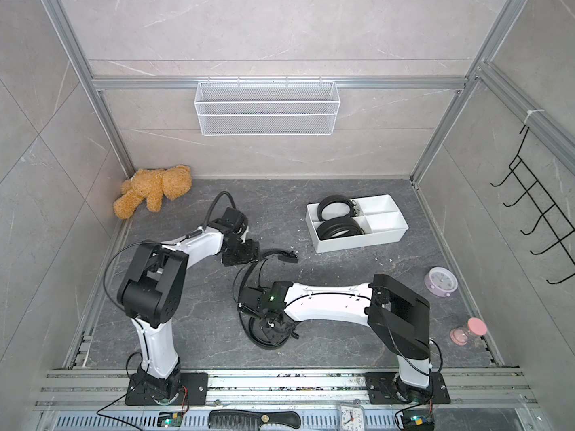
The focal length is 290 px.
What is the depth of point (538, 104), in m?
0.728
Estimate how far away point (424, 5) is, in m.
0.787
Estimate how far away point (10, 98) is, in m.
0.660
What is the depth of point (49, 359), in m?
0.783
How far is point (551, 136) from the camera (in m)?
0.664
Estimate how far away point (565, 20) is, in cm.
65.8
